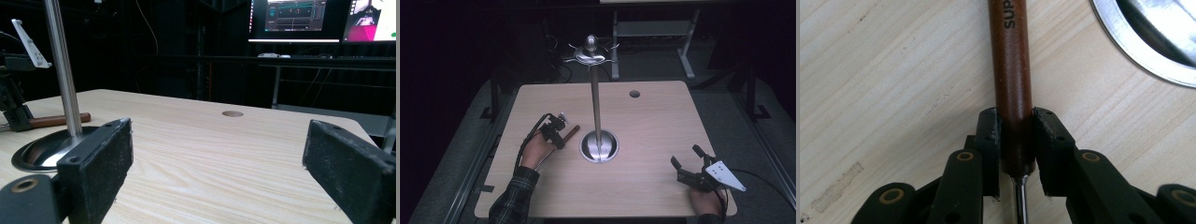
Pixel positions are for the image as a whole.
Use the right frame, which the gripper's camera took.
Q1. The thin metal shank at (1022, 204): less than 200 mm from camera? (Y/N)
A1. Y

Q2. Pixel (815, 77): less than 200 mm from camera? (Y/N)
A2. Y

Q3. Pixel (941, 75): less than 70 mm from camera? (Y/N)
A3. N

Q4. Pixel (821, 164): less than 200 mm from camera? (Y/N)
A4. Y

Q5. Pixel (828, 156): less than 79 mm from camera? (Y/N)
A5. N

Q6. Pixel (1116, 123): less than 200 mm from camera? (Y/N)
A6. Y

